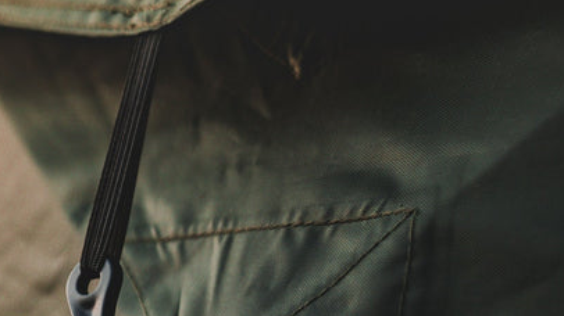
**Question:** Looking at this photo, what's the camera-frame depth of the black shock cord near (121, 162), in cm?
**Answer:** Approximately 56.1 cm

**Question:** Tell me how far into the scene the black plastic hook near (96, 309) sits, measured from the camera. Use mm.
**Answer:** Approximately 552 mm

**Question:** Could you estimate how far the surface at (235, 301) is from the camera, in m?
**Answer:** Approximately 0.592 m

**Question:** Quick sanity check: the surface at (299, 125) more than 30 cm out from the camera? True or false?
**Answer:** True

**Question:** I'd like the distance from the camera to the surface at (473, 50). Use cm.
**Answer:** Approximately 54.7 cm

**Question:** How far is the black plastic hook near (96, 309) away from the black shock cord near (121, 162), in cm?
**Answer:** Approximately 5.1 cm

